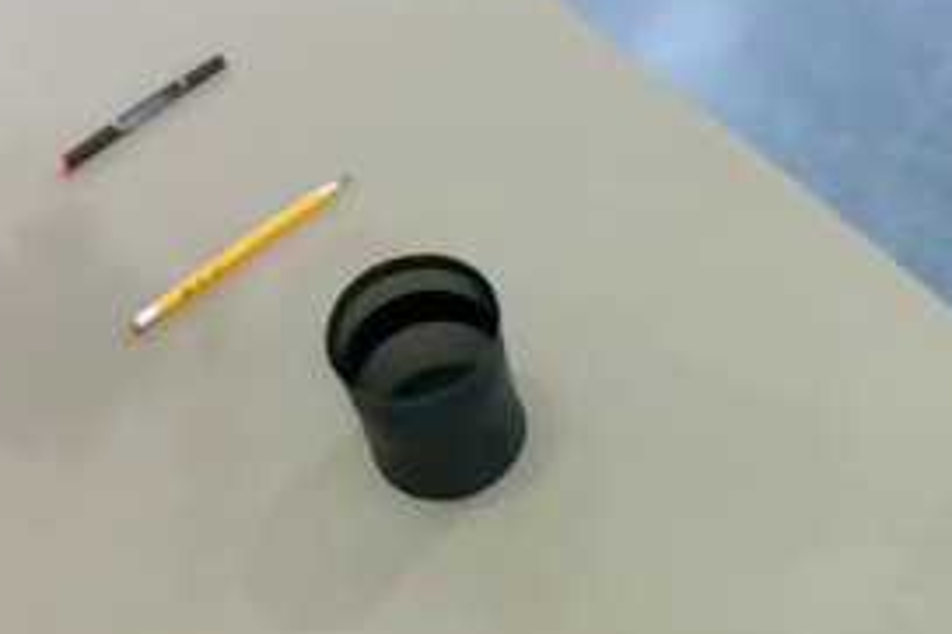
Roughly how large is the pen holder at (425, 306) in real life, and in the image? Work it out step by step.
Real size ≈ 12.2 cm
Opposite edges: (390, 260), (468, 496)
Size in the image = √((468 − 390)² + (496 − 260)²) = 249 px
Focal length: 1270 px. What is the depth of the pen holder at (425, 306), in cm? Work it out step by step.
Depth = focal length × real size / size in the image = 1270 × 12.2 / 249 = 62.2 cm
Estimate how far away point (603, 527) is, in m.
0.627
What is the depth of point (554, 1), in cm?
80.1
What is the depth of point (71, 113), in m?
0.789
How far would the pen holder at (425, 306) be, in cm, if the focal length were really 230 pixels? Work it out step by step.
Depth = focal length × real size / size in the image = 230 × 12.2 / 249 = 11.3 cm
